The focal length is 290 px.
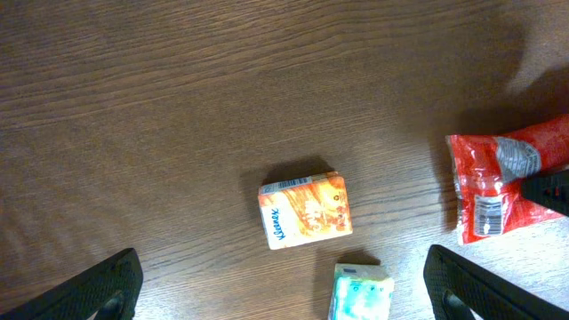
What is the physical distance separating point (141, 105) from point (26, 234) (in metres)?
0.17

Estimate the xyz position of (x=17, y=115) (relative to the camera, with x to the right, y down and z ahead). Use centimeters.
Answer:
(-23.0, -3.9, 24.6)

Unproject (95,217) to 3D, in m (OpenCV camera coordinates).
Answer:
(-0.177, 0.053, 0.268)

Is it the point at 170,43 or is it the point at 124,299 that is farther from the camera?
the point at 170,43

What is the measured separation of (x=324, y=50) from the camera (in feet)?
0.81

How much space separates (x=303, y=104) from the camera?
255mm

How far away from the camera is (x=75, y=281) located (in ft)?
0.23

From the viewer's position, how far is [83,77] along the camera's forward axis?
9.52 inches

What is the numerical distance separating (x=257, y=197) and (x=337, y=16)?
17.3cm

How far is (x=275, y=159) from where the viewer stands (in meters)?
0.27

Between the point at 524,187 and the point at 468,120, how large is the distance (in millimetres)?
72

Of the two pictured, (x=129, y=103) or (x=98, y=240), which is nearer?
(x=129, y=103)

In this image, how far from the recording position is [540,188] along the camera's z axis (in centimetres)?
22.8

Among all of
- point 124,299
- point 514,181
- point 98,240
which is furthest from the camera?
point 98,240

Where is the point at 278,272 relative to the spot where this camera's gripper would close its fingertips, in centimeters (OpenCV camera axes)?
(-0.5, 7.8, 19.3)

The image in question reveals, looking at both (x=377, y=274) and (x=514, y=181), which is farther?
(x=377, y=274)

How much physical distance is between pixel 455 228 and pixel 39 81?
0.40 m

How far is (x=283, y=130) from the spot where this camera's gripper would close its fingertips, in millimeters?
175

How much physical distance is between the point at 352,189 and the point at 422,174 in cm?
6.9

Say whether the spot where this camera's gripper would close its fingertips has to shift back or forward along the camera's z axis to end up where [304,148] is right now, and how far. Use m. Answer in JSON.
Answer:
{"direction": "forward", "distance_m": 0.168}

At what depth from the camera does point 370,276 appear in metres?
0.27

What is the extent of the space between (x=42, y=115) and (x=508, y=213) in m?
0.41

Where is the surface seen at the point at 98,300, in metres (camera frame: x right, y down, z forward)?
(-0.048, 0.036, 0.074)

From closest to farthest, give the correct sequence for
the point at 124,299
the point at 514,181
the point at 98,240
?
the point at 124,299 → the point at 514,181 → the point at 98,240

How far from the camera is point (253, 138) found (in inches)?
10.21

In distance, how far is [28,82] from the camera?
241 mm

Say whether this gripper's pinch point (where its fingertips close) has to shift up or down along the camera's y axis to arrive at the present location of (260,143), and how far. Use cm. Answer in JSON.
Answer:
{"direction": "up", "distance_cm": 4.9}
